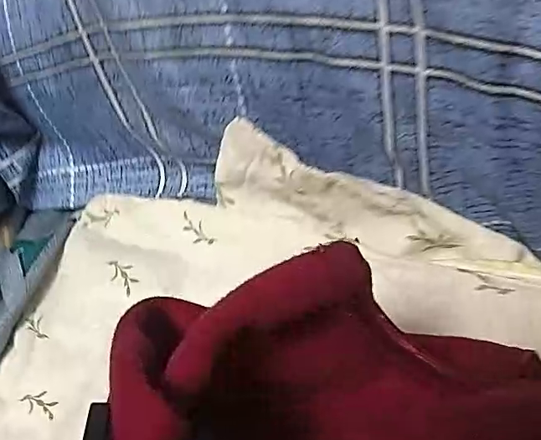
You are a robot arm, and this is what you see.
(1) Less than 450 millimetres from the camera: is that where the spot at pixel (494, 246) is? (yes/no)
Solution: Yes.
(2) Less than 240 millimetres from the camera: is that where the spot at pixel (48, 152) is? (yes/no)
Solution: No.
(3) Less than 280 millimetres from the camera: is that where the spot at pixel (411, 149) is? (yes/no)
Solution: Yes.
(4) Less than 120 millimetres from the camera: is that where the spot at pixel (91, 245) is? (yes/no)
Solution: No.
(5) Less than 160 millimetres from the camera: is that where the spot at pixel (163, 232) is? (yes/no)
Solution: No.
